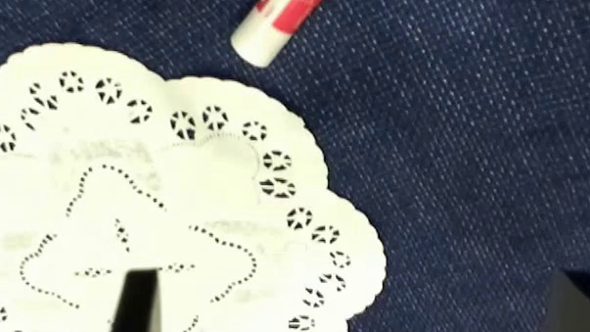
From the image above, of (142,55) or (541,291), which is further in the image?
(541,291)

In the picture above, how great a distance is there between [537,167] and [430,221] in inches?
2.03

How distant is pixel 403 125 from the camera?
31.1 centimetres

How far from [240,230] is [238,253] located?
1.5 centimetres

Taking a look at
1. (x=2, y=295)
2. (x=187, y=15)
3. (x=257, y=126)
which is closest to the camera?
(x=187, y=15)

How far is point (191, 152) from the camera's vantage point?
32.5cm

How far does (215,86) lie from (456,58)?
0.317 feet

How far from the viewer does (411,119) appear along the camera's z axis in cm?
30.9

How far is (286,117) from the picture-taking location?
0.307 metres

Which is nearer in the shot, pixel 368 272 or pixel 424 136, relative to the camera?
pixel 424 136

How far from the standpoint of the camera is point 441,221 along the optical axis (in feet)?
1.111

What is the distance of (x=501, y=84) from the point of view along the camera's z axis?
0.977ft

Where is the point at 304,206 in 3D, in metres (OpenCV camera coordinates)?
(0.004, 0.019, 0.338)

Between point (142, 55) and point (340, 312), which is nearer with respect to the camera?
point (142, 55)

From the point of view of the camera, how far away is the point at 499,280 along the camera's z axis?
1.167 ft

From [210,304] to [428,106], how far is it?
157 millimetres

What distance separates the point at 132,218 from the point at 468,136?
0.161 metres

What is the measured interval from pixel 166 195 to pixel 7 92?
8.7 centimetres

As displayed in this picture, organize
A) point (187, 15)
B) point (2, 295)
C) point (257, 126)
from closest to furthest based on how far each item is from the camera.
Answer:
point (187, 15) < point (257, 126) < point (2, 295)

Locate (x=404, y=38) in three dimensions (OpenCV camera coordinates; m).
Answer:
(0.042, -0.049, 0.290)

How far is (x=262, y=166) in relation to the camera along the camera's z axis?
12.84 inches

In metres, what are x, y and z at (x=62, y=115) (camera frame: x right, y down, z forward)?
(-0.106, -0.023, 0.320)

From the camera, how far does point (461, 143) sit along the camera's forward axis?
31.5 centimetres
